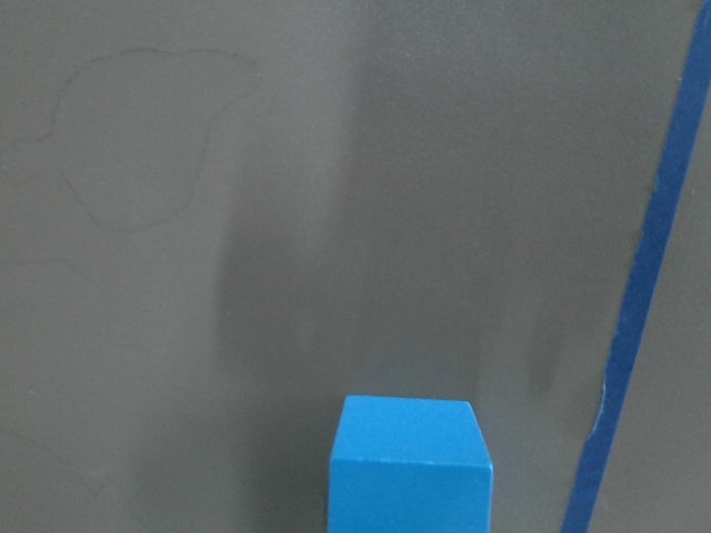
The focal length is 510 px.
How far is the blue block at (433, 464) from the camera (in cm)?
14.9
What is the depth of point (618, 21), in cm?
17.9
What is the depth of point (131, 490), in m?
0.215
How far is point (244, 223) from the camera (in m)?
0.198
